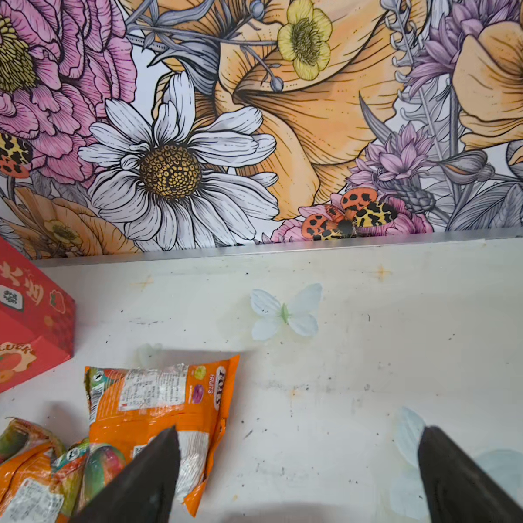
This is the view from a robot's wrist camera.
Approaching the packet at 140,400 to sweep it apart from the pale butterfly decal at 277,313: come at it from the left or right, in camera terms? Right.
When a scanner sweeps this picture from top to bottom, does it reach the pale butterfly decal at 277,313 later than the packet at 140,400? No.
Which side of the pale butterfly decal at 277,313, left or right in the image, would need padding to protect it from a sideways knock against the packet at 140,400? Left.
